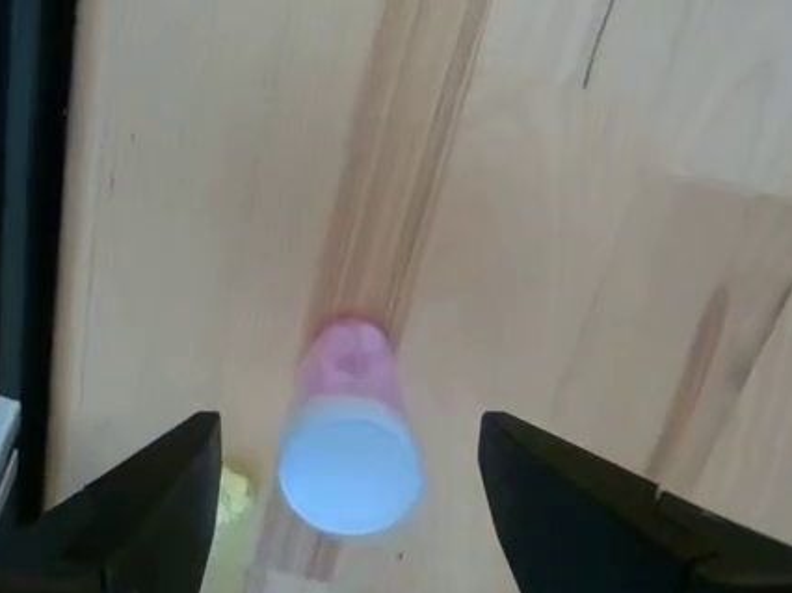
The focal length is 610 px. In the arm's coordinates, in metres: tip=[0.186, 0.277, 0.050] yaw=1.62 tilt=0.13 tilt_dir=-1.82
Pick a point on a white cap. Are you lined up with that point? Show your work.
White cap: at (348, 432)
Going straight down, the gripper lands at: (367, 434)
Error right in the picture ≈ -0.003 m
Error up in the picture ≈ 0.004 m
Picture right, in the arm's axes = (cos(yaw), sin(yaw)) = (cos(1.62), sin(1.62)) = (-0.049, 0.999)
Picture up, in the arm's axes = (-sin(yaw), cos(yaw)) = (-0.999, -0.049)
Move = error right · picture right + error up · picture up = -0.003 · (-0.049, 0.999) + 0.004 · (-0.999, -0.049) = (-0.004, -0.003) m
Goal = tip + move = (0.186, 0.277) + (-0.004, -0.003) = (0.182, 0.274) m
Distance to move = √((-0.004)² + (-0.003)²) = 0.005 m
Lined up (within 0.02 m)? 0.005 < 0.02, so yes
